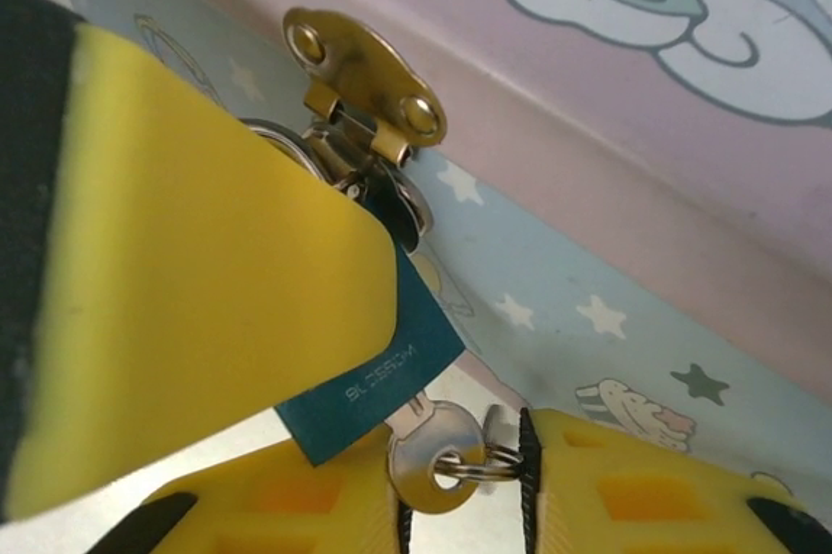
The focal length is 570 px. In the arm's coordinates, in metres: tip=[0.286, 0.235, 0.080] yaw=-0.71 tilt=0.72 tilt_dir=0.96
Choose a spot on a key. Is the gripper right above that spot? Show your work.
Key: at (429, 428)
Spot straight below the gripper: (469, 435)
Error right in the picture ≈ -0.003 m
Error up in the picture ≈ 0.003 m
Picture right, in the arm's axes = (cos(yaw), sin(yaw)) = (cos(-0.71), sin(-0.71)) = (0.758, -0.652)
Picture up, in the arm's axes = (-sin(yaw), cos(yaw)) = (0.652, 0.758)
Move = error right · picture right + error up · picture up = -0.003 · (0.758, -0.652) + 0.003 · (0.652, 0.758) = (0.000, 0.004) m
Target = tip + move = (0.286, 0.235) + (0.000, 0.004) = (0.286, 0.239) m
Distance to move = √(0.000² + 0.004²) = 0.004 m
Lined up (within 0.02 m)? 0.004 < 0.02, so yes
